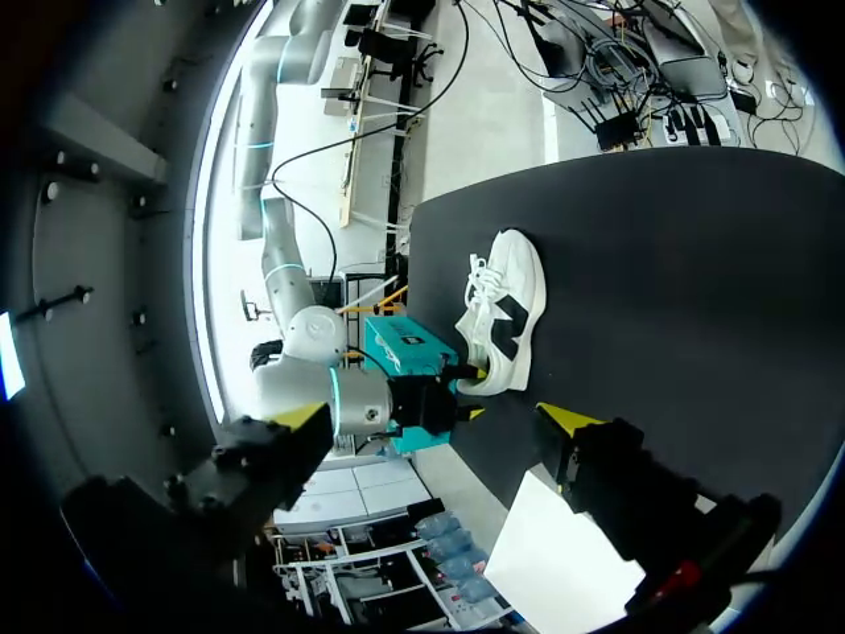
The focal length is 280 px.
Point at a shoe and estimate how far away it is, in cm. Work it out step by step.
Pixel: (506, 284)
Opposite edges: (467, 307), (536, 322)
Apparent size = sqrt((536 - 467)^2 + (322 - 307)^2) = 71 px
True size ≈ 11.6 cm
Depth = focal length * true size / apparent size = 280 * 11.6 / 71 = 45.7 cm
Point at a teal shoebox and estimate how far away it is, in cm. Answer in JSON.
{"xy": [398, 342], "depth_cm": 74.1}
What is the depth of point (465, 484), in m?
2.103
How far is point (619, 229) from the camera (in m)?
0.294
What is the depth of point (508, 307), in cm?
43.0
